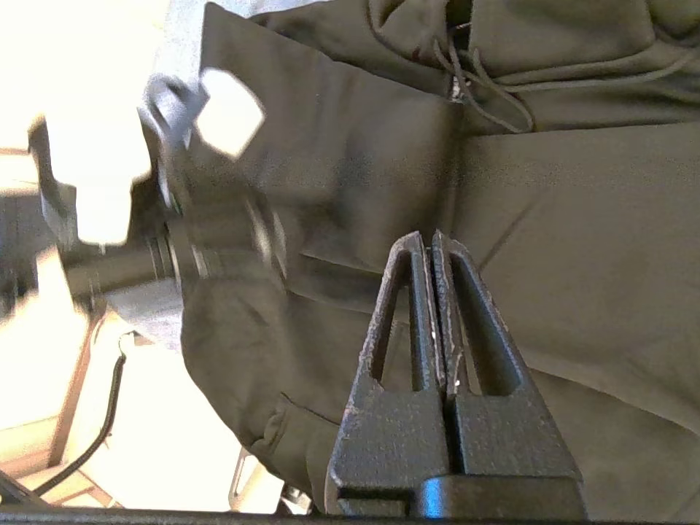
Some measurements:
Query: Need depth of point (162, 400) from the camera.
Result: 158.2 centimetres
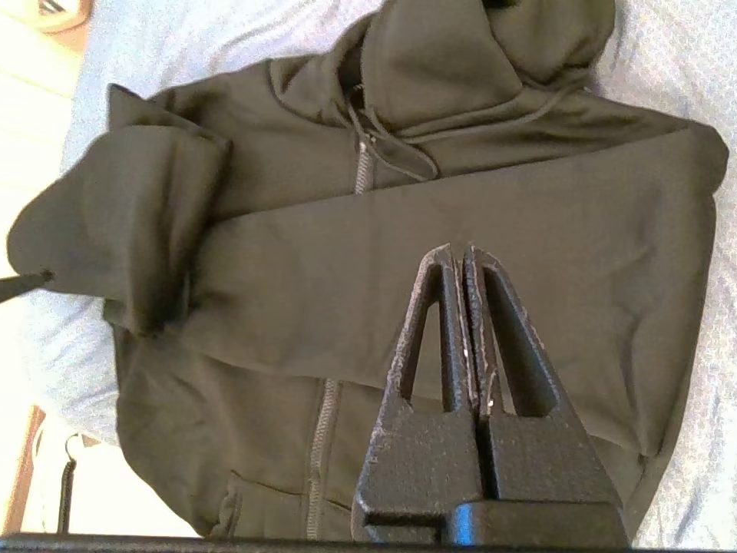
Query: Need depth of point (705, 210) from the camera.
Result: 32.3 centimetres
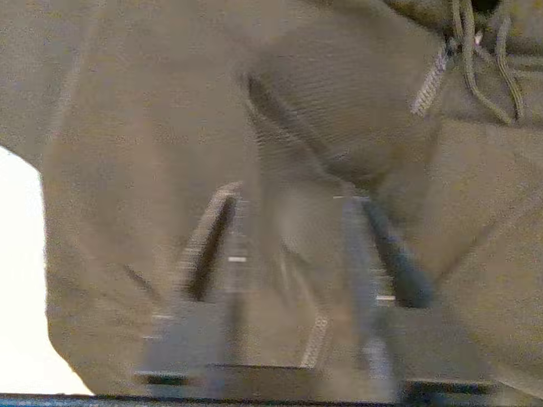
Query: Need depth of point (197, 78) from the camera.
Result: 29.5 centimetres
